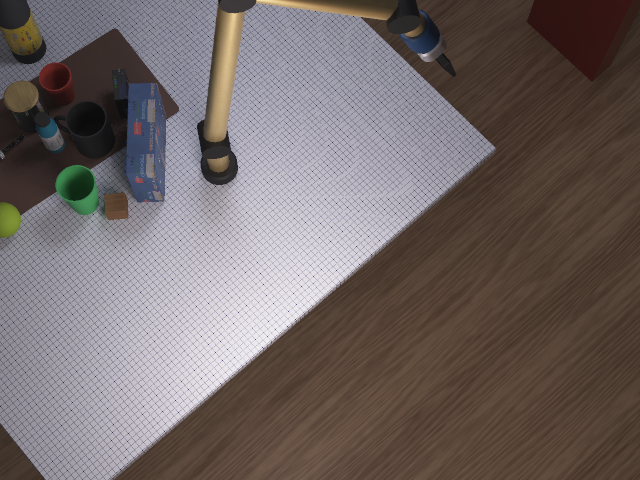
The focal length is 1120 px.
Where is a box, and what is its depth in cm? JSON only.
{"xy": [121, 91], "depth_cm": 237.0}
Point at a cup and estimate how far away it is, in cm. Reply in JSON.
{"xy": [57, 83], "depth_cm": 245.5}
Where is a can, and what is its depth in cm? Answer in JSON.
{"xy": [24, 104], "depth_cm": 233.8}
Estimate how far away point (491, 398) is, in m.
3.10
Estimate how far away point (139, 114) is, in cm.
227.8
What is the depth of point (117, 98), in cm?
236.5
